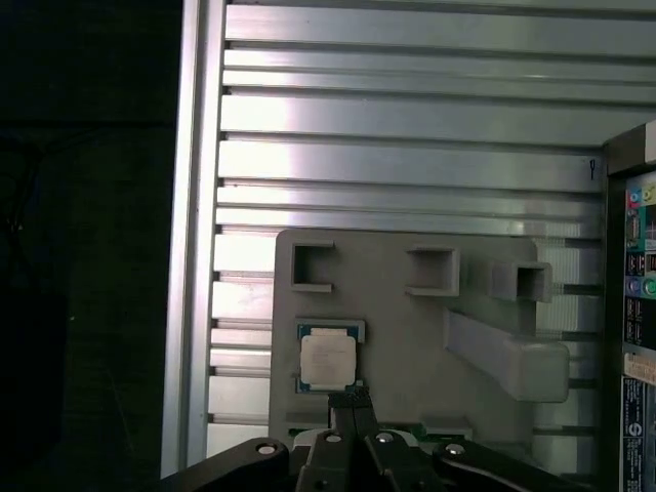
Report the point-to-point distance between the surface at (454, 229) and the surface at (517, 82). (in millimetres) Roughly is fine. Number only. Answer: 139
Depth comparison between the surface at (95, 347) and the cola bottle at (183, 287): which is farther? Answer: cola bottle not visible
Camera distance of the surface at (440, 36)? (in millimetres) Roughly is fine. Number only. Answer: 349
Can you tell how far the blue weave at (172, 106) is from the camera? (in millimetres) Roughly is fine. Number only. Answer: no blue weave in this image
Any fixture in view? Answer yes or no. Answer: yes
